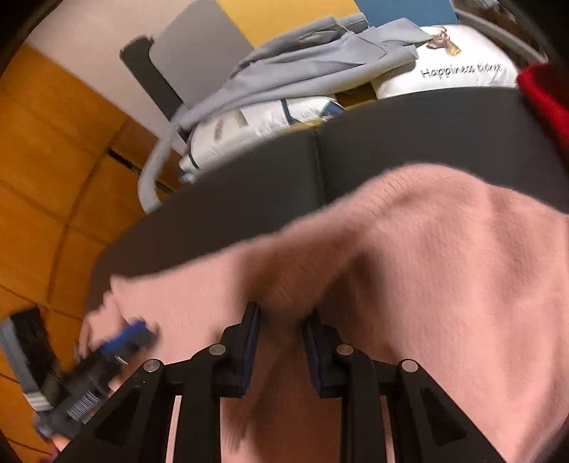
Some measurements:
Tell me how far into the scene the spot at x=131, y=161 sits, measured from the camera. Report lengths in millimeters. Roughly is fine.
924
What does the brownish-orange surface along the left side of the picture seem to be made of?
Wood
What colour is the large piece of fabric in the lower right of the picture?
Dusty pink
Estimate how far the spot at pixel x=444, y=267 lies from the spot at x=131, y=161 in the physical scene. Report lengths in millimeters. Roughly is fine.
1315
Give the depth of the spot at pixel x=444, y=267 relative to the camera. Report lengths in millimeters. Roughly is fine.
87
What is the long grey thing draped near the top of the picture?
It is a bunched-up piece of grey fabric, possibly a garment.
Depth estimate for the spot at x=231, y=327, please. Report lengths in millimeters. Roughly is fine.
92
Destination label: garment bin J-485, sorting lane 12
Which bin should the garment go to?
The garment should go to bin J-485.
